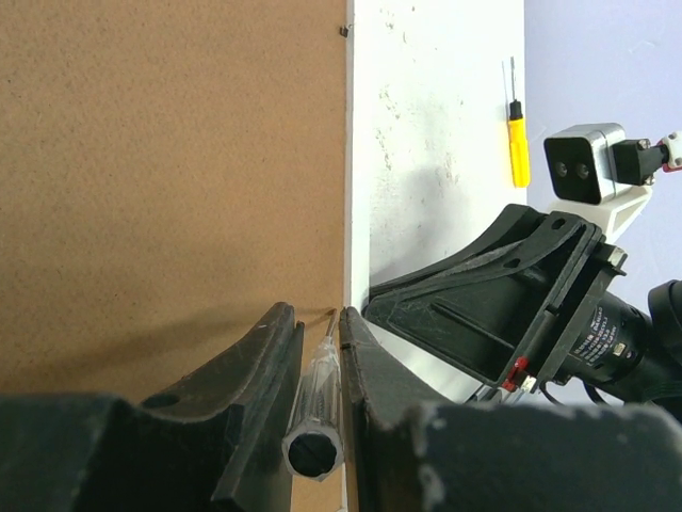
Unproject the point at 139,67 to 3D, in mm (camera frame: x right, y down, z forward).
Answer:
(-68, -63, 154)

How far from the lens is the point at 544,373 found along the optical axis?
24.7 centimetres

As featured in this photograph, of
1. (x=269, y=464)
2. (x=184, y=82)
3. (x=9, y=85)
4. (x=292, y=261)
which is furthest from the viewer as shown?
(x=292, y=261)

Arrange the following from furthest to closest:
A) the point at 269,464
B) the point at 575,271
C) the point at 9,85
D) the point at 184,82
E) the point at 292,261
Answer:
the point at 575,271 → the point at 292,261 → the point at 184,82 → the point at 9,85 → the point at 269,464

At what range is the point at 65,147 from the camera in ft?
0.446

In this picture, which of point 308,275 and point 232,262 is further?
point 308,275

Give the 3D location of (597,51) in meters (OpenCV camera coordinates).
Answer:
(0.324, -0.258, 0.585)

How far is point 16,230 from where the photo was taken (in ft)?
0.415

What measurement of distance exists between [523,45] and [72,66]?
574 mm

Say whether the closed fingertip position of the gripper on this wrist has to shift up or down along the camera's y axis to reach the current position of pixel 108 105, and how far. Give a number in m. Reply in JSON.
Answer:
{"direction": "up", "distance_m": 0.067}

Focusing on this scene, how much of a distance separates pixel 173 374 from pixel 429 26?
1.074ft

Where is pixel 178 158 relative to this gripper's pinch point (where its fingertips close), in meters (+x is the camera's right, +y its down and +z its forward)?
(-0.052, -0.054, 0.018)

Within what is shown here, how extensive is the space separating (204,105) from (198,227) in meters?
0.047

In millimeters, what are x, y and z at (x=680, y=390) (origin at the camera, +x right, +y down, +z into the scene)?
(200, 80, 271)

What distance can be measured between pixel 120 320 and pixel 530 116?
2.069 feet

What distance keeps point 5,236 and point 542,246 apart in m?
0.233

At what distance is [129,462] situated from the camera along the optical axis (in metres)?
0.036

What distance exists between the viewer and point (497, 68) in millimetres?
495

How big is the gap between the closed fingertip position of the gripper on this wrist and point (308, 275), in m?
0.075

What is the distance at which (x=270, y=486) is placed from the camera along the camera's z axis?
8.5 cm

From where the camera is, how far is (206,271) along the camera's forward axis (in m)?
0.178

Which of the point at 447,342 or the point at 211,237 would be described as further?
the point at 447,342

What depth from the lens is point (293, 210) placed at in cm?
21.4

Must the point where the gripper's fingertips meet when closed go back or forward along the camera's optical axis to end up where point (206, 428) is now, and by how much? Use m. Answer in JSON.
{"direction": "back", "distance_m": 0.103}

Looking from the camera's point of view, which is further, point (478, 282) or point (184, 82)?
point (478, 282)

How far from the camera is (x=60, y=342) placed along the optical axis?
0.442 ft

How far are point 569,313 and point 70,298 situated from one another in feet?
0.757
